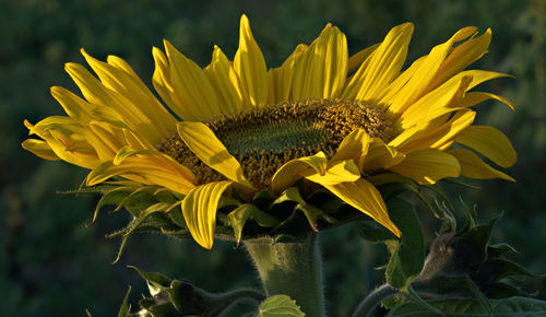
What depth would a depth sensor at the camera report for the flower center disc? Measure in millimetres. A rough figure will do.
430 mm
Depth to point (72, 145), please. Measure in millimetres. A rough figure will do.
390 mm
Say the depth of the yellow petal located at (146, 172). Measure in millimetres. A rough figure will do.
376 mm
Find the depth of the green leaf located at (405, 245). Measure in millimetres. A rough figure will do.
367 mm
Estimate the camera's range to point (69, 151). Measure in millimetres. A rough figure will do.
390 mm
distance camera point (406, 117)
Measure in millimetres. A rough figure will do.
413 mm
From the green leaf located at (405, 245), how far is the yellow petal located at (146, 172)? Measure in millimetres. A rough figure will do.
100 mm
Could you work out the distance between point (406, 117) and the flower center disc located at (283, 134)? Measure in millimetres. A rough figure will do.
54 mm
